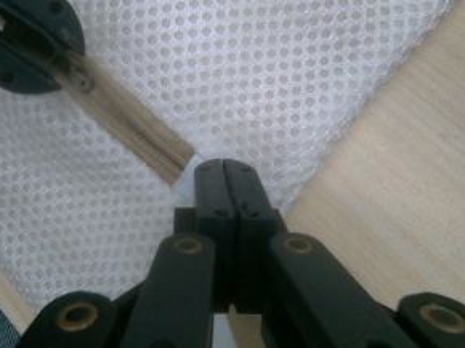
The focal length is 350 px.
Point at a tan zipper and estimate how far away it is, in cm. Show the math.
Position in the image: (106, 100)
Edge pixels: (69, 67), (184, 170)
Size in the image = √((184 - 69)² + (170 - 67)²) = 154 px
Real size ≈ 4.9 cm
Depth = focal length · real size / size in the image = 350 · 4.9 / 154 = 11.1 cm
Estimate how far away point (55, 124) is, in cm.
11.1
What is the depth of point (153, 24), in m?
0.112
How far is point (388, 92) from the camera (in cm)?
10.5
